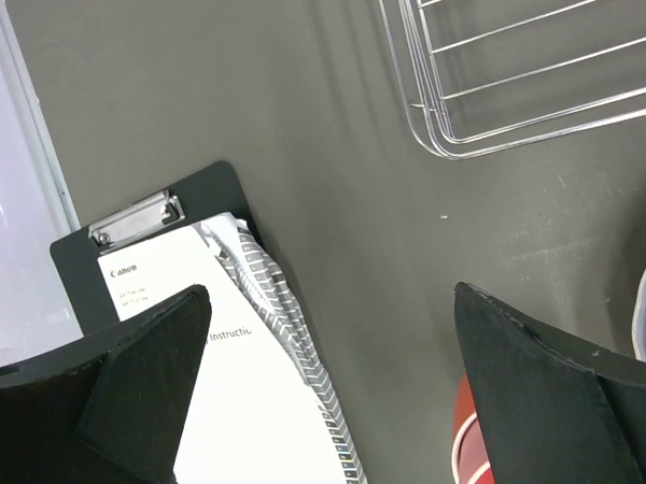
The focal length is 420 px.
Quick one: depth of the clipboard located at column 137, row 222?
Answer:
369 millimeters
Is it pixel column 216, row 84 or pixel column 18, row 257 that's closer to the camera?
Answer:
pixel column 216, row 84
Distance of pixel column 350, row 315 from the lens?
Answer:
329 millimeters
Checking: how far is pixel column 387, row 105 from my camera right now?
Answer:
298 millimeters
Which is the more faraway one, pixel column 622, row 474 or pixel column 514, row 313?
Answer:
pixel column 514, row 313
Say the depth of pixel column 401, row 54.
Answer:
290 millimeters
